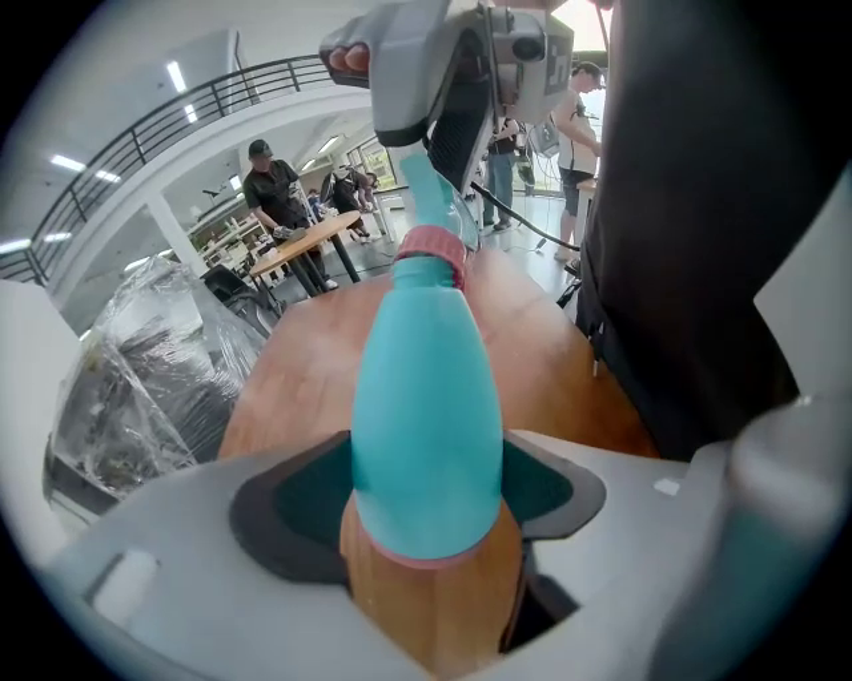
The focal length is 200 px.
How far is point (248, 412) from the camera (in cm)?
26.5
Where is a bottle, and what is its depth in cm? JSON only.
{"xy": [427, 431], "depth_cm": 6.3}
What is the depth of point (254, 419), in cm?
25.3
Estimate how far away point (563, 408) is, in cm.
18.2
